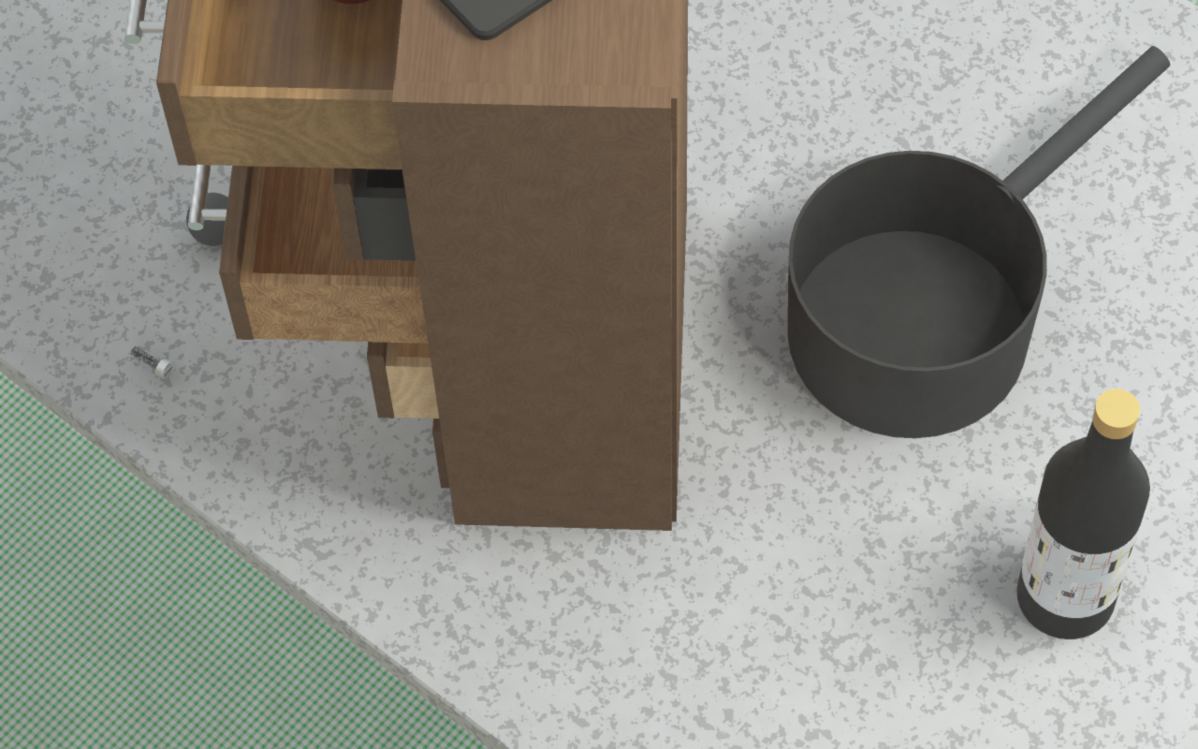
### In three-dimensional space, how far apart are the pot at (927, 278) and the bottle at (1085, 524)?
0.38m.

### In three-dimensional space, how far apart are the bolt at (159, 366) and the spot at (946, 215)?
0.65m.

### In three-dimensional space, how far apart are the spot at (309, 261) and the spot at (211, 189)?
0.35m.

